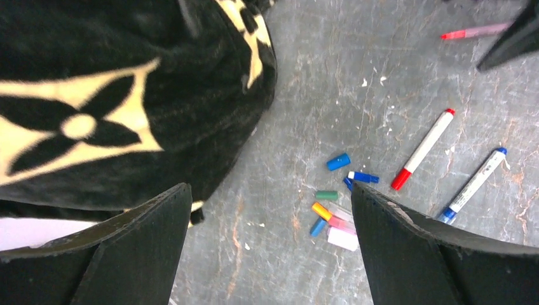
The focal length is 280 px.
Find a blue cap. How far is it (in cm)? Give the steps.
Pixel: (320, 222)
Endpoints: (311, 236), (323, 219)
Apparent size = sqrt((323 - 311)**2 + (236 - 219)**2) = 21 px
True size ~ 3.1 cm
Distance = focal length * true size / apparent size = 280 * 3.1 / 21 = 41.3 cm
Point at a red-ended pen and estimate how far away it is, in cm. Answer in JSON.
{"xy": [491, 30], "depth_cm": 33.3}
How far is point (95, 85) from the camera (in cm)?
22.3
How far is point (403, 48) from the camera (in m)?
0.37
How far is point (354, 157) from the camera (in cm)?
39.3
